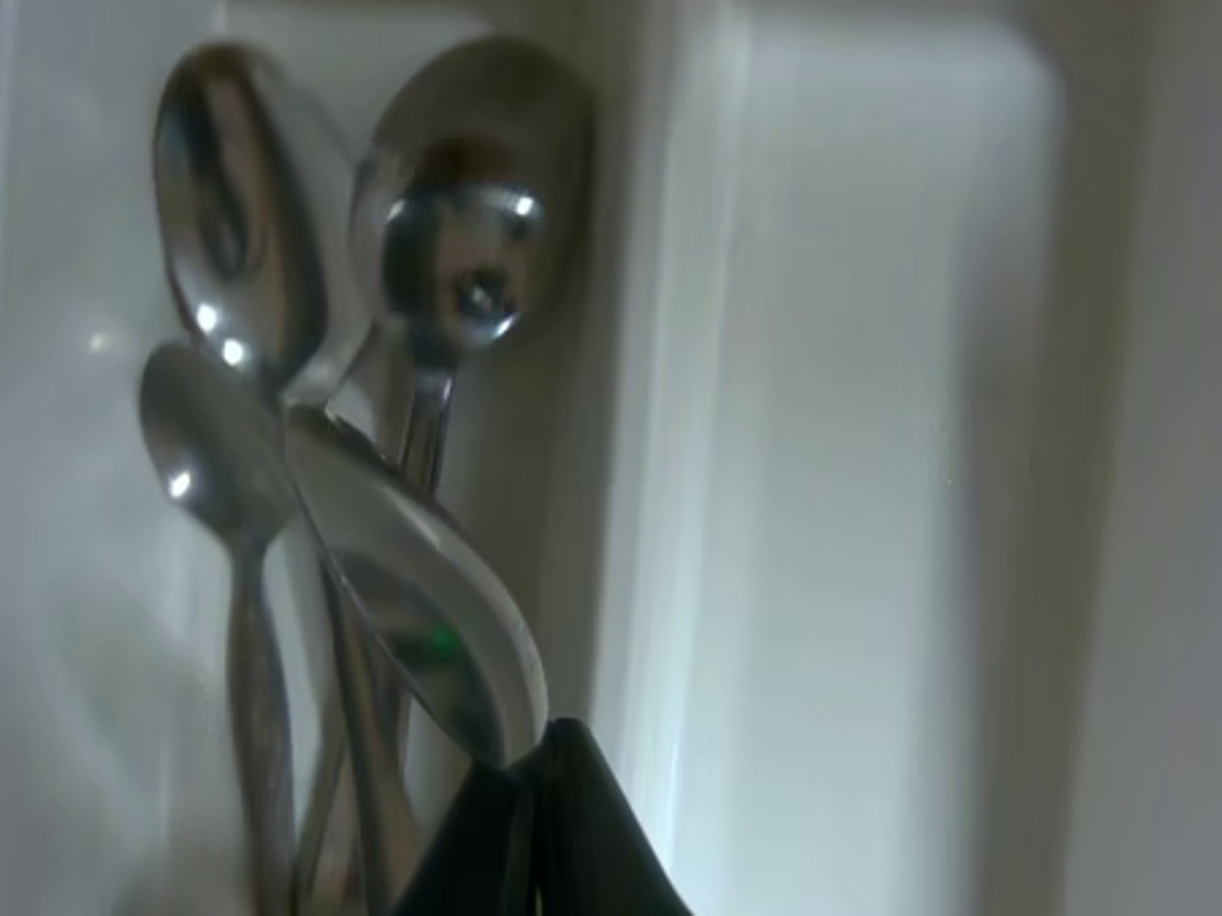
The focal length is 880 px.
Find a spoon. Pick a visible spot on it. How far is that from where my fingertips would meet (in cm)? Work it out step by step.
Where the fingertips would meet: pixel (540, 766), depth ~ 9.5 cm
Spoon: pixel (470, 204), depth ~ 16.1 cm
Ahead = object depth - fingertip depth = 16.1 - 9.5 = 6.6 cm
Right of the fingertips ~ -1.4 cm
Down from the fingertips ~ -7.9 cm
Total distance = sqrt(ahead**2 + right**2 + down**2) = sqrt(6.6**2 + (-1.4)**2 + (-7.9)**2) = 10.4 cm
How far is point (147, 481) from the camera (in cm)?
17.3
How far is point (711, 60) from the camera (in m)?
0.166
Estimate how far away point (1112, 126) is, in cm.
16.0
